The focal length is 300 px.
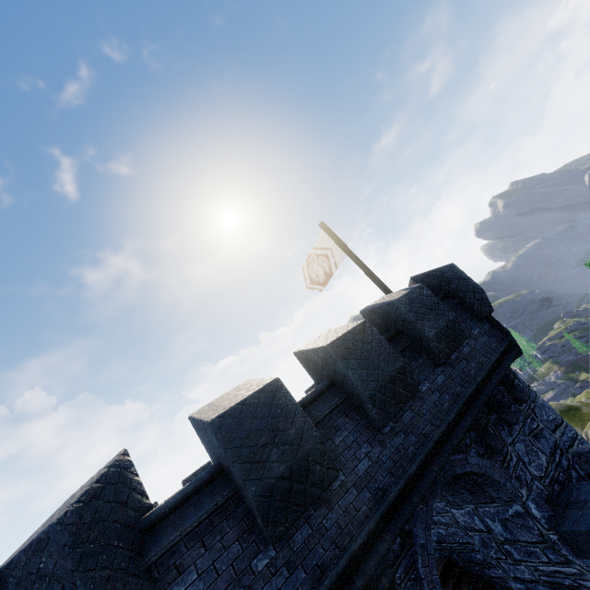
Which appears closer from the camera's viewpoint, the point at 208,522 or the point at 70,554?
the point at 70,554

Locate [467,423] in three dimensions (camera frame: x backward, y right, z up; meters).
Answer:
(-6.41, 3.75, -2.79)

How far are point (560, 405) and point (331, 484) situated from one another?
173 ft

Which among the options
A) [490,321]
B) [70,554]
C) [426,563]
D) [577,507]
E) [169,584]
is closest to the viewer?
[70,554]

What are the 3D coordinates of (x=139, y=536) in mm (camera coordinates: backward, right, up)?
(-3773, -1987, -3084)

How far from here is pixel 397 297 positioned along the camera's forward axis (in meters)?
7.46

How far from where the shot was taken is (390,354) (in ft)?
20.2

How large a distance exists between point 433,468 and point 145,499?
4.96 metres

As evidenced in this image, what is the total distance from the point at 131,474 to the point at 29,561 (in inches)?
48.0

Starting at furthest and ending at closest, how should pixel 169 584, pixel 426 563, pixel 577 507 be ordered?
pixel 577 507 → pixel 426 563 → pixel 169 584

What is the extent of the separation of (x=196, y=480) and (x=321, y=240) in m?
8.98

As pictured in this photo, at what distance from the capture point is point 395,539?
15.3 ft

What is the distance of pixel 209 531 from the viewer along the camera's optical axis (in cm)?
399

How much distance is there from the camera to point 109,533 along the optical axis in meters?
3.54

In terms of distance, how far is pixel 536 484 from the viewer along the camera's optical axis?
6516 mm

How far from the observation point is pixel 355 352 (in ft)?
19.3

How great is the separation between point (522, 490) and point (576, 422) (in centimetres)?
4623

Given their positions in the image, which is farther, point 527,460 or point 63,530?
point 527,460

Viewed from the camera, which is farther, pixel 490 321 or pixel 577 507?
pixel 490 321

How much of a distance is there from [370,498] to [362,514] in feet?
0.92

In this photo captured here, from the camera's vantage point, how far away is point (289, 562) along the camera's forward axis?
405 cm

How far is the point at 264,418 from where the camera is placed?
458 centimetres

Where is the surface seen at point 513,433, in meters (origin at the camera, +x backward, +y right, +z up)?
(-7.15, 5.29, -3.36)
